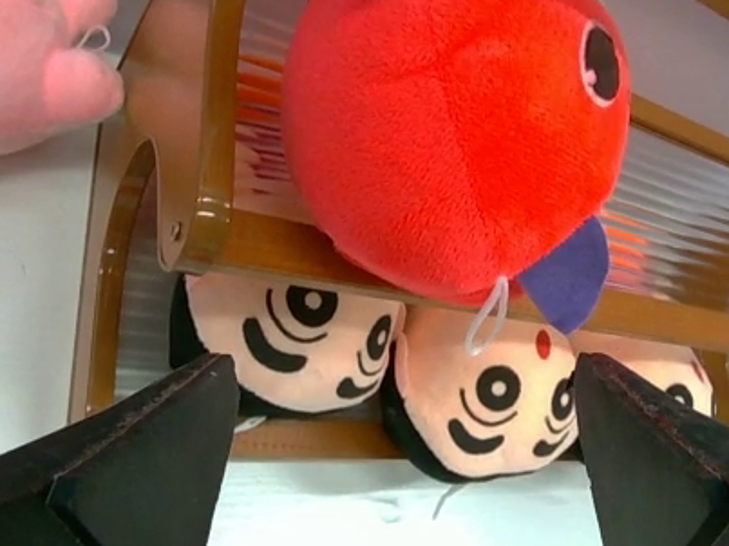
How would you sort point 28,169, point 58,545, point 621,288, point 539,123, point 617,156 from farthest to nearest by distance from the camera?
point 28,169 > point 621,288 > point 617,156 > point 539,123 > point 58,545

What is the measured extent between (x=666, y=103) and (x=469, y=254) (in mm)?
317

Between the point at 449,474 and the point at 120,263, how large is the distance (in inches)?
7.24

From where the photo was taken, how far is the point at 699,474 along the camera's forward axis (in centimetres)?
7.8

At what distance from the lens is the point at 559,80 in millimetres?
174

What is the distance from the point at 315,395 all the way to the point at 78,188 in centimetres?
17.0

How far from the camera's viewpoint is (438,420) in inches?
12.78

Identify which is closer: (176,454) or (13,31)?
(176,454)

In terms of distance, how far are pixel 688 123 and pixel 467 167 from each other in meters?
0.284

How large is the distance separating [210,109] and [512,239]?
100mm

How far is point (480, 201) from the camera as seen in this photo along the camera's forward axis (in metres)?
0.183

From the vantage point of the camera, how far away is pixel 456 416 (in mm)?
324

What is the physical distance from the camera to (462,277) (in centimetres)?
20.0

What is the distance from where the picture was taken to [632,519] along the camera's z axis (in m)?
0.104

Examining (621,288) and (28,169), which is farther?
(28,169)

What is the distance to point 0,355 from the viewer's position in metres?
0.327

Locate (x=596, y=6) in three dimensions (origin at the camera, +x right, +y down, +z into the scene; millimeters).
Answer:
(62, -72, 186)

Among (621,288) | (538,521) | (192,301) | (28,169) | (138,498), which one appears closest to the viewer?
(138,498)

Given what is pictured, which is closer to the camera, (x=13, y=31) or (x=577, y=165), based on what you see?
(x=577, y=165)

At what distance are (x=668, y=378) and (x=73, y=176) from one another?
0.335 metres

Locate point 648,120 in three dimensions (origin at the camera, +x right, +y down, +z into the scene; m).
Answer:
(0.159, -0.086, 0.385)

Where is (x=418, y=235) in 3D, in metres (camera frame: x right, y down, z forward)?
(0.015, -0.010, 0.193)

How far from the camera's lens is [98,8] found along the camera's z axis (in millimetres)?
341
